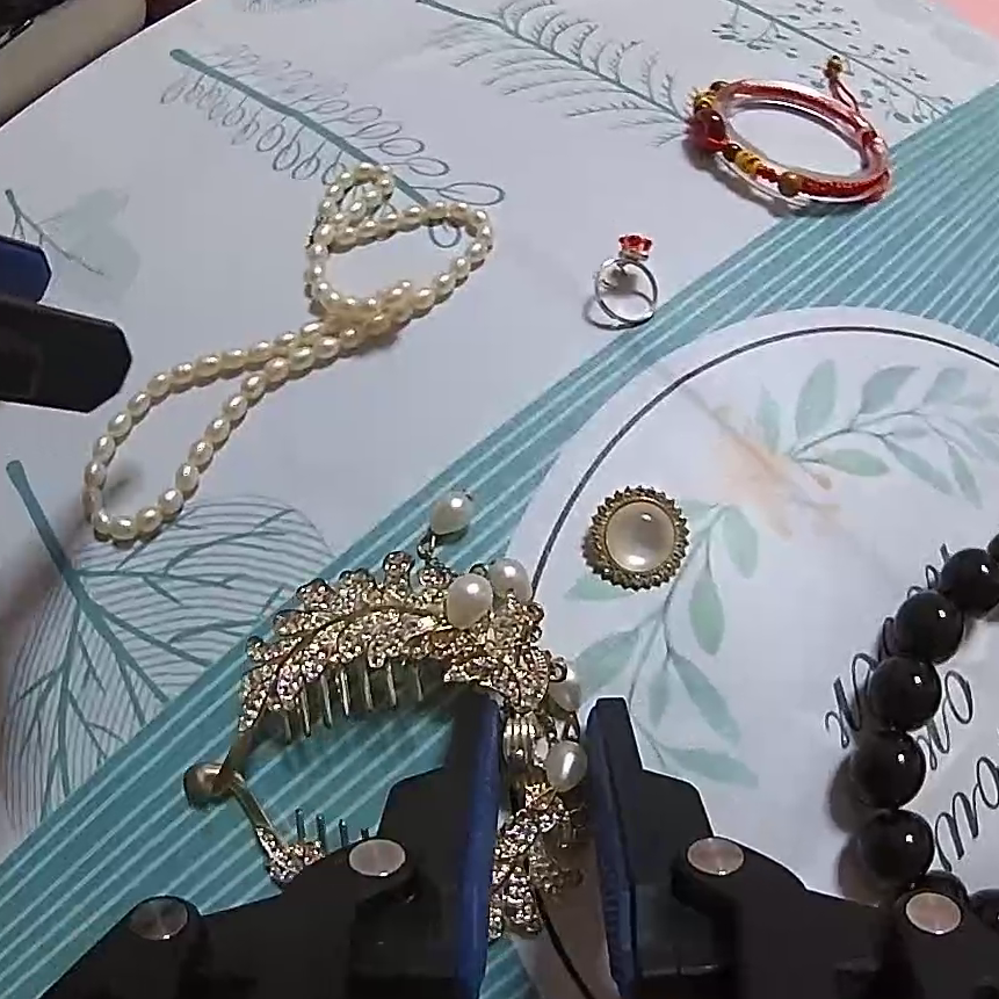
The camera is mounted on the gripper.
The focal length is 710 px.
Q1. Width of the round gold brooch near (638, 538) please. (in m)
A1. 0.020 m.

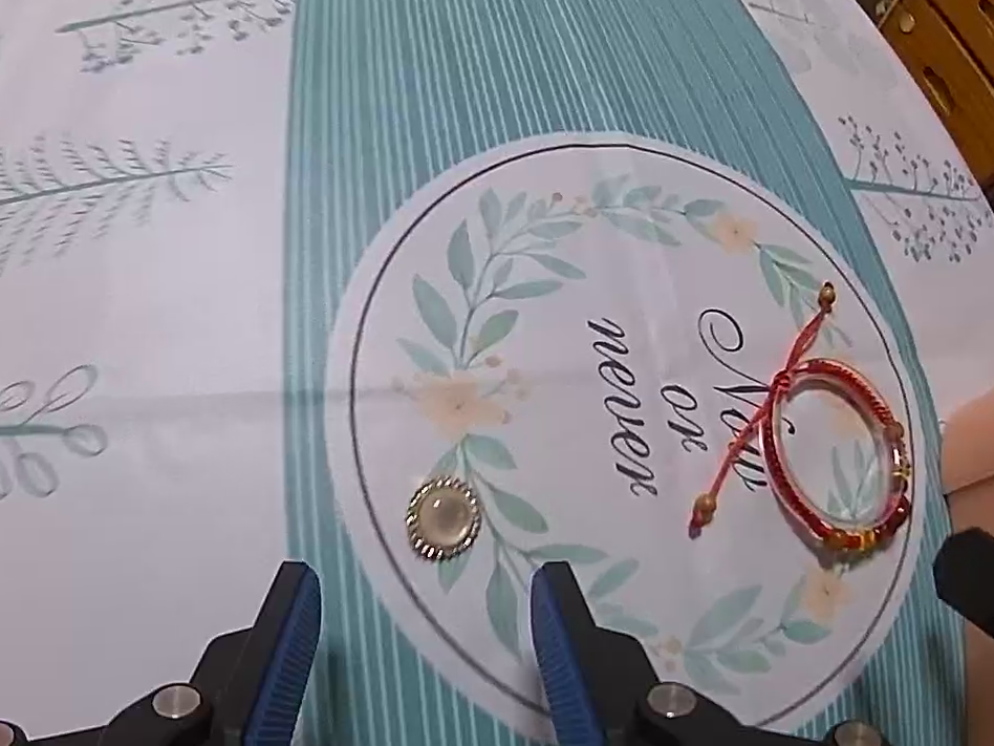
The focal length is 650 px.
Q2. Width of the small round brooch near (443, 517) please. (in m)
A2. 0.019 m.

